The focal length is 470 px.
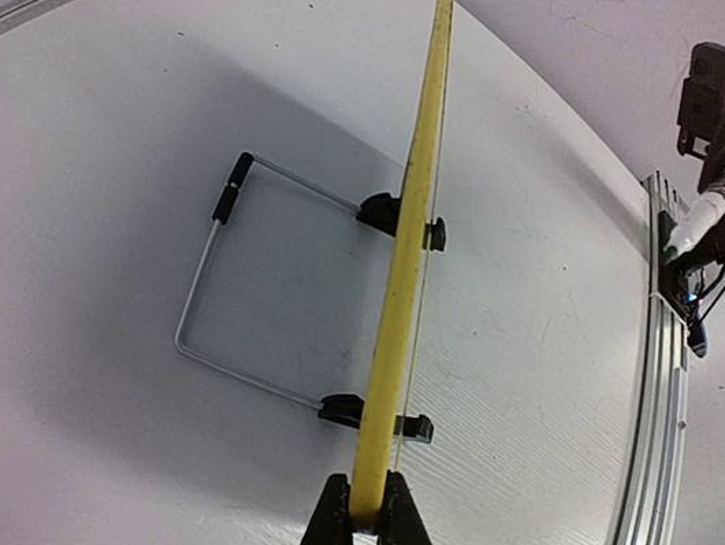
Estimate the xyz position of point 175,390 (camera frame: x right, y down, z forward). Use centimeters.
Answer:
(-10.7, 6.8, 24.7)

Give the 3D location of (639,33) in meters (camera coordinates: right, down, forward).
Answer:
(0.434, -0.369, 0.572)

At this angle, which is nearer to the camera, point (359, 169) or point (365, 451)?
point (365, 451)

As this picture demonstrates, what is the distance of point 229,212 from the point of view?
30.4 cm

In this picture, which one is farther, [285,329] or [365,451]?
[285,329]

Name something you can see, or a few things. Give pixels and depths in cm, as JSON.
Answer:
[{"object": "whiteboard", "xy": [519, 274], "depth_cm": 43.0}]

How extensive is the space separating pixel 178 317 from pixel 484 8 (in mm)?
684

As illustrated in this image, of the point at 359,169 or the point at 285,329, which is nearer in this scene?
the point at 285,329

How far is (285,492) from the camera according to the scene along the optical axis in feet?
0.83

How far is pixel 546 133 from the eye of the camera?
0.59 metres

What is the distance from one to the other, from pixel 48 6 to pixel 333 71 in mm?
287

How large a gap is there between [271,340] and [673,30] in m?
0.72

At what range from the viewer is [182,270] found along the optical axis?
0.28 m

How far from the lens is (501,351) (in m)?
0.38

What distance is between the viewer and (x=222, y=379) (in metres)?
0.26

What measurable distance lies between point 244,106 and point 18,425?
0.29 m

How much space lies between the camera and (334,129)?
0.39 m

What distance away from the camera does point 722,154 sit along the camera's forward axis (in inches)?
4.91
